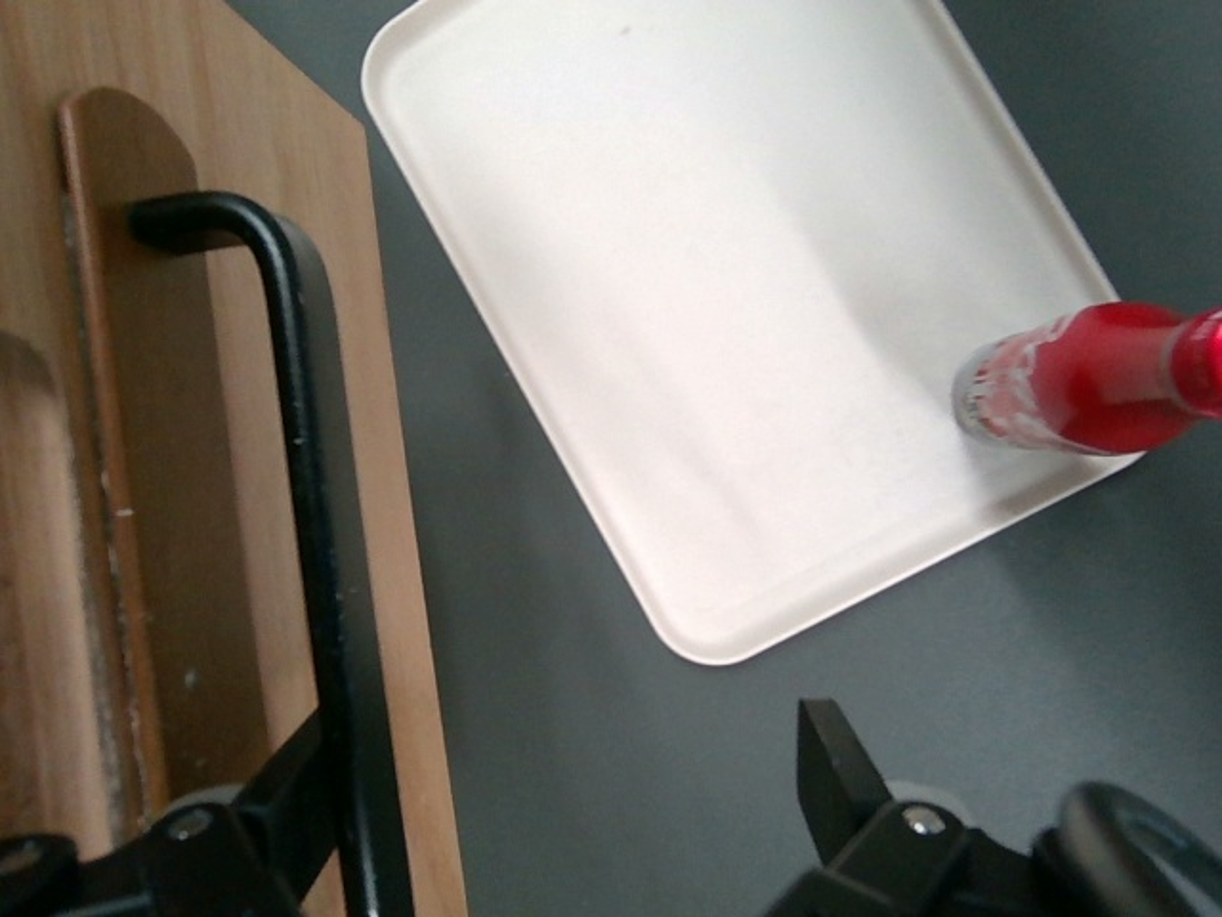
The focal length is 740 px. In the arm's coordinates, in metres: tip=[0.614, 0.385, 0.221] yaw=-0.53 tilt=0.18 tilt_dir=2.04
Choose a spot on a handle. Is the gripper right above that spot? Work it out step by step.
Handle: at (201, 220)
Spot straight below the gripper: (674, 546)
Offset right in the picture ≈ -0.064 m
Offset up in the picture ≈ 0.099 m
Picture right, in the arm's axes = (cos(yaw), sin(yaw)) = (cos(-0.53), sin(-0.53)) = (0.863, -0.506)
Picture up, in the arm's axes = (-sin(yaw), cos(yaw)) = (0.506, 0.863)
Move = offset right · picture right + offset up · picture up = -0.064 · (0.863, -0.506) + 0.099 · (0.506, 0.863) = (-0.005, 0.118) m
New position = tip + move = (0.614, 0.385) + (-0.005, 0.118) = (0.609, 0.503) m
Distance to move = √((-0.005)² + 0.118²) = 0.118 m
Lined up (within 0.02 m)? 0.118 ≥ 0.02, so no
